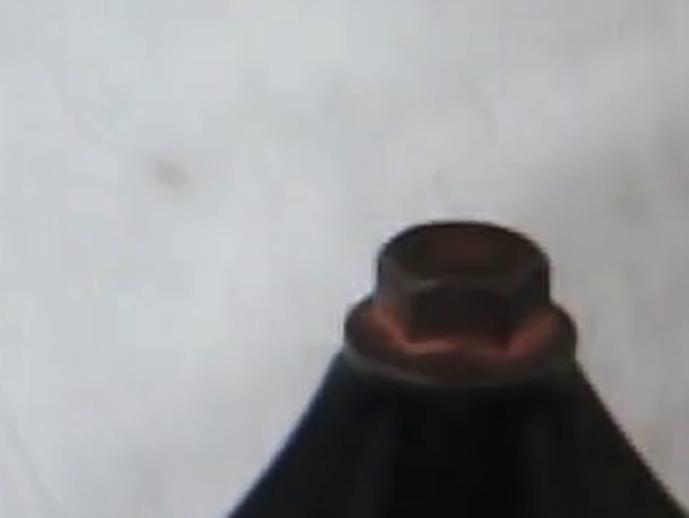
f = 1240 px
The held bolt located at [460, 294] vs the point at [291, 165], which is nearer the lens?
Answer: the held bolt located at [460, 294]
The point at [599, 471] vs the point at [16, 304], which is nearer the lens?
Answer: the point at [599, 471]
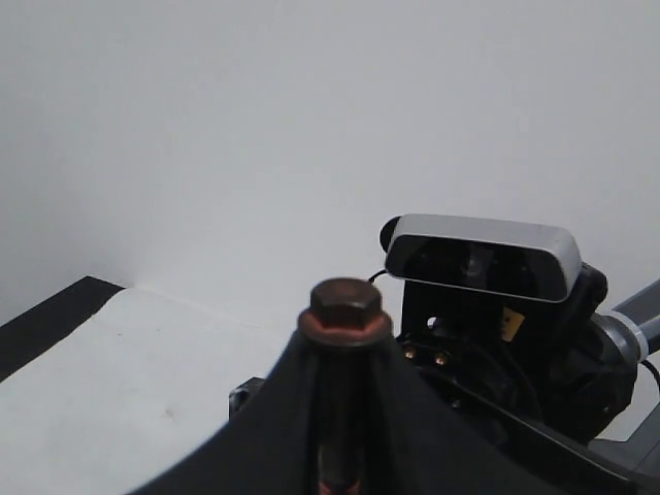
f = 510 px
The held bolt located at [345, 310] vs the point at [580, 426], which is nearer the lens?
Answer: the held bolt located at [345, 310]
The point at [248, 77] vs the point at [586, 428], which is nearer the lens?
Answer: the point at [586, 428]
